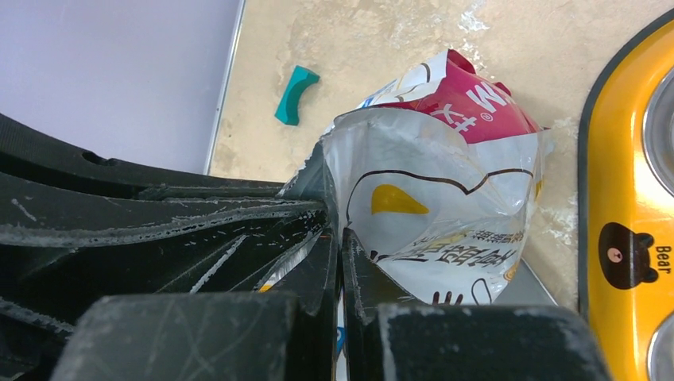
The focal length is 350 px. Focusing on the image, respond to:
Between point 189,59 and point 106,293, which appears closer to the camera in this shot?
point 106,293

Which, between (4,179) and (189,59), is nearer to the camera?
(4,179)

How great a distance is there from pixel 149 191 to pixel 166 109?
20.68 inches

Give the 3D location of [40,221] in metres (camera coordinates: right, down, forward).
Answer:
(-0.066, 0.006, 0.075)

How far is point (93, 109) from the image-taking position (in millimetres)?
478

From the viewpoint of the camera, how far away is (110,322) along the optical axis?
32 mm

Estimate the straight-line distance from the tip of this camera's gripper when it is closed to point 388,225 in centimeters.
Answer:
2.7

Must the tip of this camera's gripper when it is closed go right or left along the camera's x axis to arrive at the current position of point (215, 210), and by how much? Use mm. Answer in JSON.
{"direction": "left", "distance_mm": 39}

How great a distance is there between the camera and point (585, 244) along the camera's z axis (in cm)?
30.6

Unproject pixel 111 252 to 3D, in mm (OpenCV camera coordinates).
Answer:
(-65, 16, 95)

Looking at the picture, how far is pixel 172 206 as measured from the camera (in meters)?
0.103

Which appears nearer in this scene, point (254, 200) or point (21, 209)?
point (21, 209)

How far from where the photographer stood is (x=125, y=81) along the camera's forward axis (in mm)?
494

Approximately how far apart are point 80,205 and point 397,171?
0.358ft

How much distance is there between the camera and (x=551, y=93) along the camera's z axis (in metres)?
0.317

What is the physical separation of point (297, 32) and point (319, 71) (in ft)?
0.228

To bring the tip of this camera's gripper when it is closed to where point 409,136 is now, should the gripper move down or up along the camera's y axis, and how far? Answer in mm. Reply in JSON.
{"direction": "up", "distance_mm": 51}

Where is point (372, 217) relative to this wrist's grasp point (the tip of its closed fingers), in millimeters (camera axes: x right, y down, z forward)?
(15, -16, 4)

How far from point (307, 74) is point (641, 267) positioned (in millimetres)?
388

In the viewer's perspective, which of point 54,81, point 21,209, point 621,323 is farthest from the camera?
point 54,81

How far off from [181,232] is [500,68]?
1.117 feet

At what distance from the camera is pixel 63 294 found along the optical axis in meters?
0.088

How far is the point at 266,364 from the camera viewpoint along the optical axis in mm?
31

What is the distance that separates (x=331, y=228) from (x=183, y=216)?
0.058 m

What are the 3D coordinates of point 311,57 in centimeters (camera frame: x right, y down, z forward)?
(-4.4, -18.6, 46.4)

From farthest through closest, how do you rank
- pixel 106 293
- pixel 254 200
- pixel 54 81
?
1. pixel 54 81
2. pixel 254 200
3. pixel 106 293

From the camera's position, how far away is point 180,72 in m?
0.548
